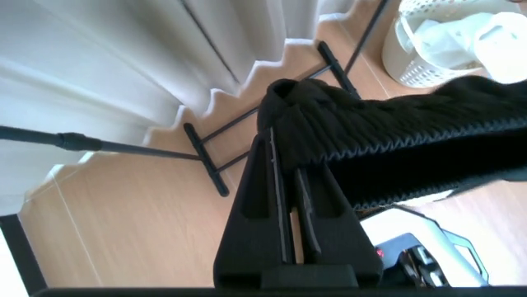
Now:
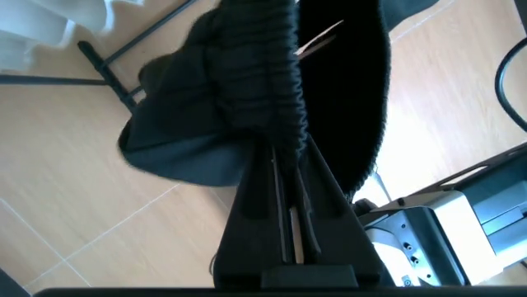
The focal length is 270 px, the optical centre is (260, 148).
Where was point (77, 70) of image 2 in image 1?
[179, 146]
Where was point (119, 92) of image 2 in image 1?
[209, 167]
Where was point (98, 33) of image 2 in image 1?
[200, 117]
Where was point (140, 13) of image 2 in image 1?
[236, 102]
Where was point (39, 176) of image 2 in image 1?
[125, 238]
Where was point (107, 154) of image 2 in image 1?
[188, 224]
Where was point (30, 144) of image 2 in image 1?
[125, 208]
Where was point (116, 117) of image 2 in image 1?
[202, 189]
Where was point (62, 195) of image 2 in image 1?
[140, 260]
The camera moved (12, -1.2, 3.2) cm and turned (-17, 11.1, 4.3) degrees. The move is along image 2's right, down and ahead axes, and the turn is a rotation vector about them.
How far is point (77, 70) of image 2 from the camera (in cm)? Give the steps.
In image 1: (179, 146)
Lens distortion: small
Without the rotation = (179, 146) rotated by (17, -11.1, -4.3) degrees = (109, 69)
Disparity in x = 109 − 77 = 32 px
Pixels from centre = 109 − 260 = -151 px
Depth = (focal length × move right − pixels from centre × move ahead) / disparity = (270 × 12 − (-151) × 3.2) / 32 = (3240 − (-483.2)) / 32 = 3723.2 / 32 = 116.3 cm
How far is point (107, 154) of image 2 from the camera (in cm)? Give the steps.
In image 1: (188, 224)
Lens distortion: small
Without the rotation = (188, 224) rotated by (17, -11.1, -4.3) degrees = (136, 151)
Disparity in x = 136 − 107 = 29 px
Pixels from centre = 136 − 260 = -124 px
Depth = (focal length × move right − pixels from centre × move ahead) / disparity = (270 × 12 − (-124) × 3.2) / 29 = (3240 − (-396.8)) / 29 = 3636.8 / 29 = 125.4 cm
